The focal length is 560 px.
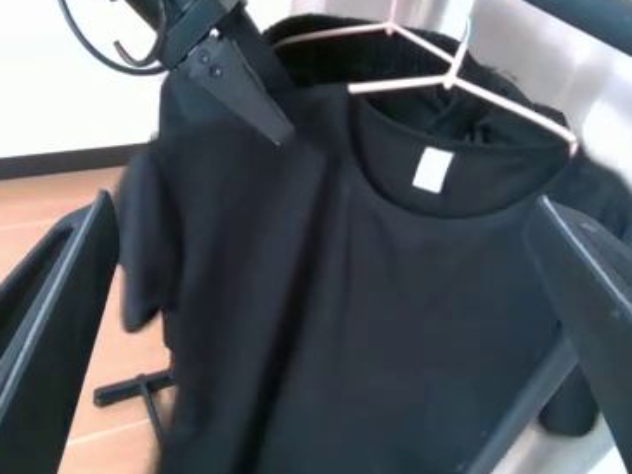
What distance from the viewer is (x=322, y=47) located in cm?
47.5

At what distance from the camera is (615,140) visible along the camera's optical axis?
19.75 inches

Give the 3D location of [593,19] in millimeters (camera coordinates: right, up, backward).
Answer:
(139, 109, -288)

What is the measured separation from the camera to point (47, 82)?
5.443ft

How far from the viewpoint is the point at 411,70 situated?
467mm

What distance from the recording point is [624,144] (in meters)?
0.495

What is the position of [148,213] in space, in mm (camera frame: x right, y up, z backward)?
(-125, 17, -408)

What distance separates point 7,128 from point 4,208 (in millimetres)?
256

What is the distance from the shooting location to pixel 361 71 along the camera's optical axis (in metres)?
0.487

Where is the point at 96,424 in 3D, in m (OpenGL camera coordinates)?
(-0.509, -0.435, -1.249)

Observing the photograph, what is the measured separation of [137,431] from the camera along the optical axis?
1261 mm

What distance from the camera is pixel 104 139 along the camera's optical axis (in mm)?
1862

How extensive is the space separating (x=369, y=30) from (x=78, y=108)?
60.78 inches

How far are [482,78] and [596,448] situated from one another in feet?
1.377

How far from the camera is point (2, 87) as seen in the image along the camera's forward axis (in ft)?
5.282

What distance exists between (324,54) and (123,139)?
1574 millimetres
